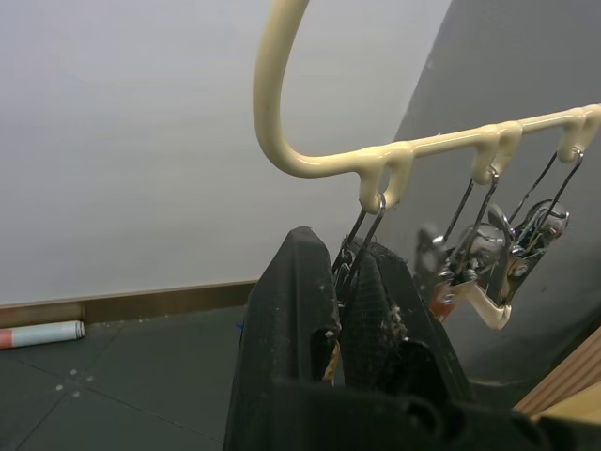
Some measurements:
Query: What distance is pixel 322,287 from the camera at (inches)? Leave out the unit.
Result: 2.8
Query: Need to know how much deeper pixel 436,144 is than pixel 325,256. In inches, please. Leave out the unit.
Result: 1.1
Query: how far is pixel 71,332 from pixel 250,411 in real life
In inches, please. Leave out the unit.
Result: 39.8
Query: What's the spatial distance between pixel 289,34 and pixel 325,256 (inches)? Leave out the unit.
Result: 1.8
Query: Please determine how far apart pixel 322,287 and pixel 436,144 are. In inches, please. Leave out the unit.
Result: 2.5
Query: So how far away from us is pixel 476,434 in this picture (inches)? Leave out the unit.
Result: 1.9
